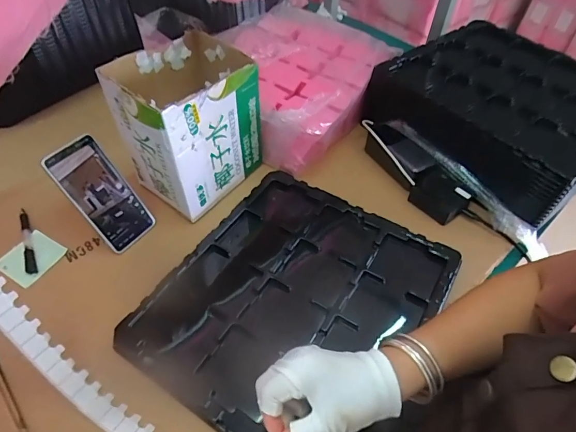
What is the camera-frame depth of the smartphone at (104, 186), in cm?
56.7
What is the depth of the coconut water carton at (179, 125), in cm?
61.9
